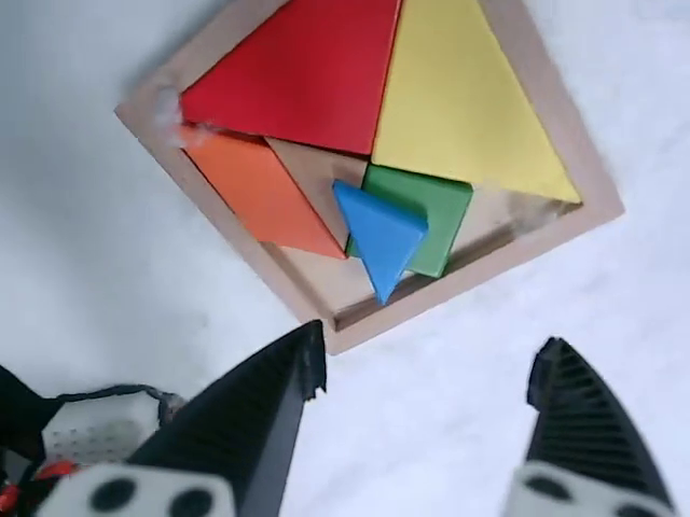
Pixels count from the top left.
**Determine whether the point at (x=319, y=168) is positioned at a distance of less than 3 in from the camera. Answer in JSON.**
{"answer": false}

**Give the depth of the point at (x=169, y=59) relative to the camera. Report lengths in inches. Answer in JSON.**
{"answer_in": 5.9}

**is the camera less than 10 in away from the point at (x=642, y=55)
Answer in JSON.**
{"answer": true}

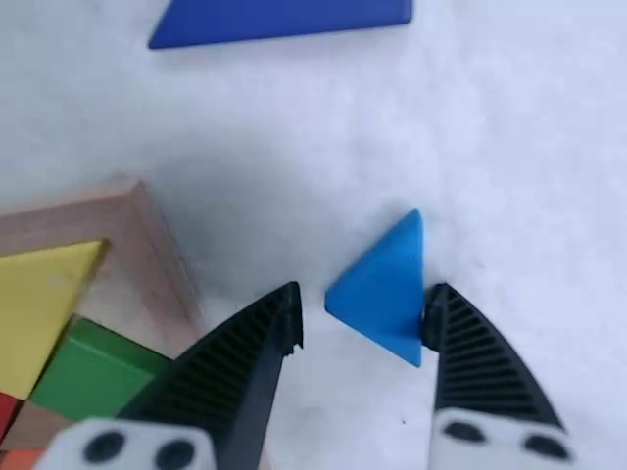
**Determine whether the point at (x=161, y=187) is positioned at a distance of less than 3.3 in from the camera. Answer in JSON.**
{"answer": false}

**Give the depth of the point at (x=504, y=422) relative to the camera. Report lengths in inches. Answer in JSON.**
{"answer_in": 3.0}

**is the camera less than 1.6 in away from the point at (x=172, y=147)
Answer in JSON.**
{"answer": false}

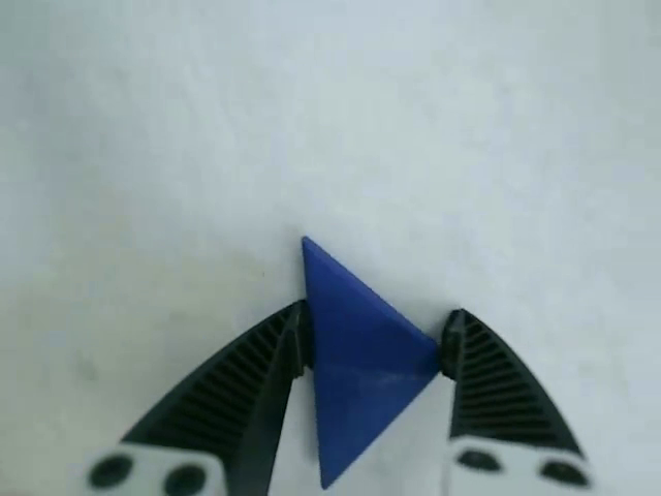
**Determine whether the point at (x=187, y=323) is positioned at a distance of less than 2.4 in from the camera. Answer in JSON.**
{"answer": false}

**Give the depth of the point at (x=72, y=451) relative to the camera. Report lengths in inches. Answer in JSON.**
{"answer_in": 6.1}

**is the camera less than 2 in away from the point at (x=392, y=262)
Answer in JSON.**
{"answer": false}

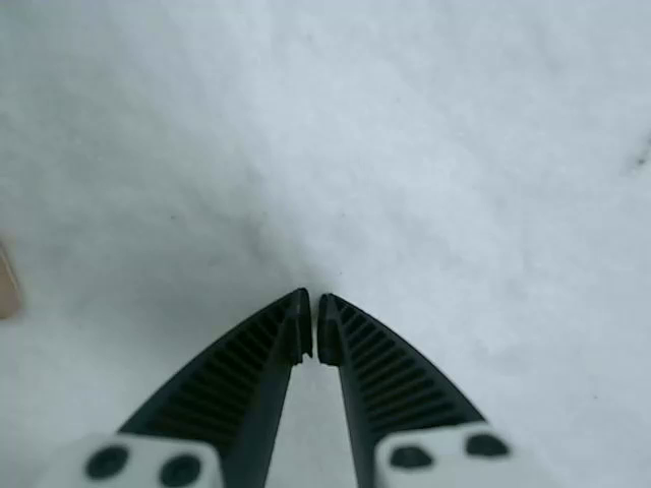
**Determine whether the point at (x=86, y=124) is positioned at a distance of less than 4 in from the camera. Answer in JSON.**
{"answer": false}

**Give the depth of the point at (x=195, y=18) relative to the camera. Report lengths in inches. Answer in JSON.**
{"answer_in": 4.6}

**is the camera less than 11 in away from the point at (x=539, y=184)
Answer in JSON.**
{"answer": true}

